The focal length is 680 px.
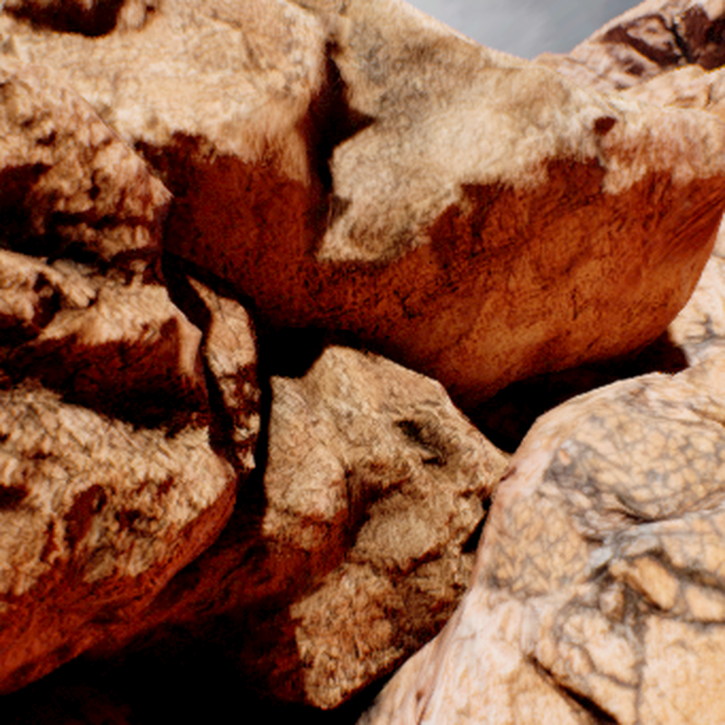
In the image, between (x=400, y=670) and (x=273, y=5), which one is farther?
(x=400, y=670)

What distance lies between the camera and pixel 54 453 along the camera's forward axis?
7.06m

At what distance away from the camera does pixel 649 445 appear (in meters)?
9.37

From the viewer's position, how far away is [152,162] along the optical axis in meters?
8.14

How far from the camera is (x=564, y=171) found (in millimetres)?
9200

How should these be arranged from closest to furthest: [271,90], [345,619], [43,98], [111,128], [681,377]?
[43,98] → [111,128] → [271,90] → [345,619] → [681,377]

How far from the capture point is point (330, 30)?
9.68 meters

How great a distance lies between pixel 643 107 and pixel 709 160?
1.48 m

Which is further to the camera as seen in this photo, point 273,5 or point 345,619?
point 345,619

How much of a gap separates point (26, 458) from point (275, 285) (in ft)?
13.6

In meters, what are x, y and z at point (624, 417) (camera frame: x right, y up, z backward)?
(3.79, -0.81, -9.71)

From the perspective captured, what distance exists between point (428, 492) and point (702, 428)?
3977 millimetres

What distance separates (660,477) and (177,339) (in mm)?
6543

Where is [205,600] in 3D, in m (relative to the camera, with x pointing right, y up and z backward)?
(-2.35, -3.59, -10.16)

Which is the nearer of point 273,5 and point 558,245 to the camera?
point 273,5

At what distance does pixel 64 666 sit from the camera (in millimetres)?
10613

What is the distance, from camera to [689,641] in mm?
7418

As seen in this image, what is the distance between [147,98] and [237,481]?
4672 mm

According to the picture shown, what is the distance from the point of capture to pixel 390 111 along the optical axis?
9692 millimetres

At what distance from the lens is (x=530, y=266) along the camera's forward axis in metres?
10.3

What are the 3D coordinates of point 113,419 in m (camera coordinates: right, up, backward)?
(-2.71, -0.64, -7.49)

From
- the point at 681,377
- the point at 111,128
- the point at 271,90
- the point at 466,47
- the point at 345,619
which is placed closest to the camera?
the point at 111,128

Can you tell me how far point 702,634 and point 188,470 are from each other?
6.09 meters
